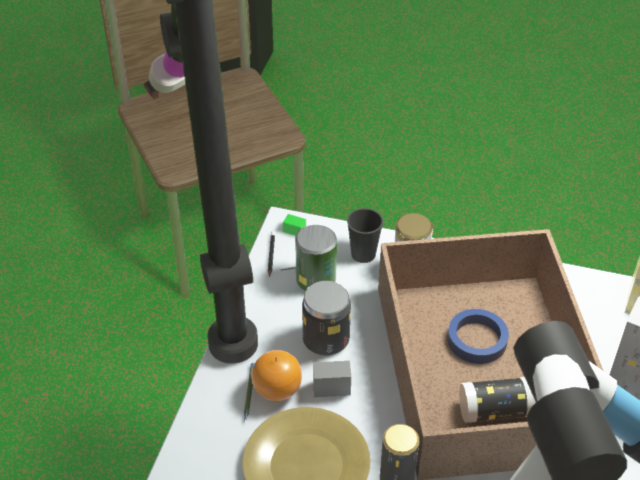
### Could you estimate how far the jar at column 326, row 318 is from the camera in m? Round it.
1.7m.

### Could you estimate how far the cup at column 364, row 233 is from the camera in m? Round it.
1.8m.

### Could you estimate how far pixel column 477, row 454 is from the camera in m? Round it.
1.6m.

### Could you estimate how far pixel column 299, row 224 is from the camera in m? Round it.
1.9m.

### Could you estimate how far the block at column 332, row 378 is from the camera in m? Round it.
1.7m.

### Could you estimate how far pixel column 636, row 214 is from the camera in m? Round it.
3.3m.

### Does pixel column 364, row 42 lie beyond 7m of the camera? Answer yes or no.
No.

